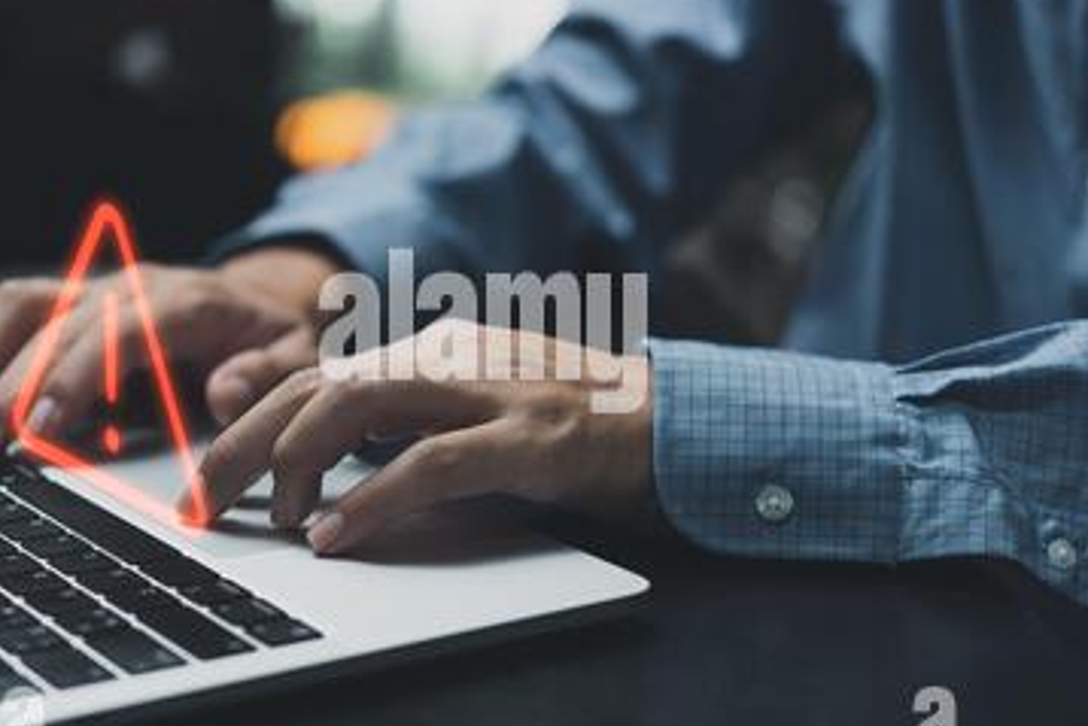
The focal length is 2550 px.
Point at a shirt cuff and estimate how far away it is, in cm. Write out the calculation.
Position in the image: (779, 454)
Endpoints: (657, 399), (904, 508)
Size in the image = √((904 − 657)² + (508 − 399)²) = 270 px
Actual size ≈ 7.5 cm
Distance = focal length × actual size ÷ size in the image = 2550 × 7.5 ÷ 270 = 70.8 cm
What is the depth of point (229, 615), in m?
0.618
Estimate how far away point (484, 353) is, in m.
0.726
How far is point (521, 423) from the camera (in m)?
0.695
